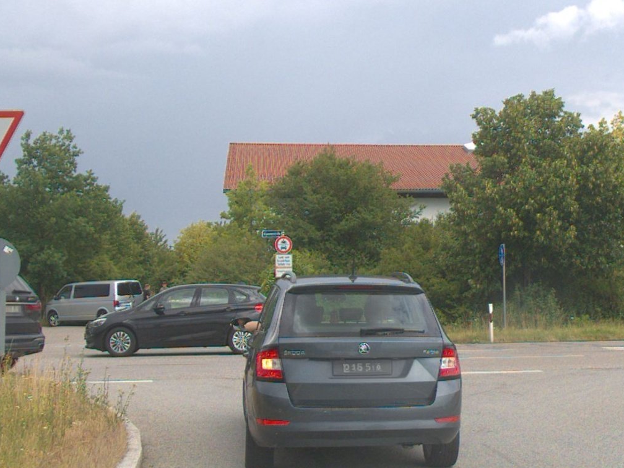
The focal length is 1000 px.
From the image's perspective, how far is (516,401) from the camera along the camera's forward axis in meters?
11.6

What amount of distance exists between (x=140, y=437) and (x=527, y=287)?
2745cm

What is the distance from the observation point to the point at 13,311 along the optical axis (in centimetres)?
1665

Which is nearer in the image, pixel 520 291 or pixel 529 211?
pixel 529 211

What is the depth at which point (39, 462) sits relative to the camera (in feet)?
23.5

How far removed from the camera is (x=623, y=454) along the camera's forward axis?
8.21 meters

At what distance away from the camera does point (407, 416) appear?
692 centimetres

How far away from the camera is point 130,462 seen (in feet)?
24.6

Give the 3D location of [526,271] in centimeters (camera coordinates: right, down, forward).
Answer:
(796, 131, 3660)

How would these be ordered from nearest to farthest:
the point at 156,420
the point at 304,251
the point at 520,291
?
the point at 156,420 → the point at 520,291 → the point at 304,251

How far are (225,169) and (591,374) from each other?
139 feet

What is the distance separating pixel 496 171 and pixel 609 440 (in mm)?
29108

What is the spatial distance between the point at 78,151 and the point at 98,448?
46.2 metres

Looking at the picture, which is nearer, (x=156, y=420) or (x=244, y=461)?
(x=244, y=461)

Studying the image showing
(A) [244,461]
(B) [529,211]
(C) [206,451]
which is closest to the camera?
(A) [244,461]

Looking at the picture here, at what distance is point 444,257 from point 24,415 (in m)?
28.2

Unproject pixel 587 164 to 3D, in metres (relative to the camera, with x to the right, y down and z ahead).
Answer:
(9.78, -2.35, 34.85)

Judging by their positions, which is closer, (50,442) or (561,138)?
(50,442)

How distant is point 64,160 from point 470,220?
77.5ft

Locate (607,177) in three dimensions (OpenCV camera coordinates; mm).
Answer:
(10319, -1884, 34214)

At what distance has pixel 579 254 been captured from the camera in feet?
116

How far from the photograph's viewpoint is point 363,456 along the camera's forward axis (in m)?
7.92

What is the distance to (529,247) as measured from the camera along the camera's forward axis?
34764 millimetres
